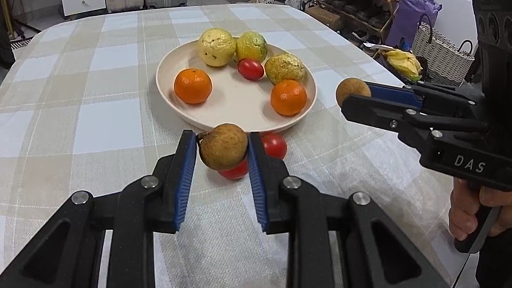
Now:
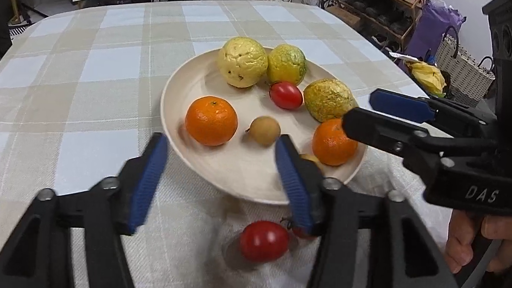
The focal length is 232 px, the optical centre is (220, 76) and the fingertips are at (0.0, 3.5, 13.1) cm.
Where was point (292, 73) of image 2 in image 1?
[255, 52]
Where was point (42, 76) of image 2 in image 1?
[58, 68]
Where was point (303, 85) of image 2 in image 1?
[264, 61]
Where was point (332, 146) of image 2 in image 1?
[284, 98]
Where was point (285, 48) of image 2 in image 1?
[248, 34]
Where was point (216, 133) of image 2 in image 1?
[196, 90]
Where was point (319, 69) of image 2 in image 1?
[279, 49]
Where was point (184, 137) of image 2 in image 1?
[173, 99]
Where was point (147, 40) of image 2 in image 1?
[142, 39]
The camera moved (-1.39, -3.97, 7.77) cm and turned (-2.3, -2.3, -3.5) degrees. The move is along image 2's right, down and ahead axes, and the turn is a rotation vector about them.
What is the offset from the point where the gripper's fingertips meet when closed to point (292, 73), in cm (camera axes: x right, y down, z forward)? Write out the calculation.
In image 1: (255, 52)
Lens distortion: small
Corrected for the turn = (255, 52) rotated by (2.3, 2.3, 3.5) degrees = (266, 45)
Parallax in y = 45 - 73 = -28 px
Pixels from centre = 45 - 76 = -31 px
Depth = (focal length × move down - pixels from centre × move ahead) / parallax = (232 × (-3.97) - (-31) × 7.77) / (-28) = (-921.04 - (-240.87)) / (-28) = -680.17 / (-28) = 24.3 cm
Right of the camera ≈ 7.8 cm
Down from the camera ≈ -0.2 cm
From the fingertips = (right, down, depth) - fingertips = (7.8, -0.2, 24.3) - (0.0, 3.5, 13.1) = (7.8, -3.7, 11.2) cm
If I closed now, would that point be between the fingertips? no
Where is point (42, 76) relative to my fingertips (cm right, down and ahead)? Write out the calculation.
In image 1: (58, 68)
Lens distortion: too large to triangulate
Estimated depth ≈ 24.5 cm
Right of the camera ≈ -24.0 cm
Down from the camera ≈ 0.0 cm
From the fingertips = (right, down, depth) - fingertips = (-24.0, 0.0, 24.5) - (0.0, 3.5, 13.1) = (-24.0, -3.5, 11.4) cm
If I closed now, would that point be between the fingertips? no
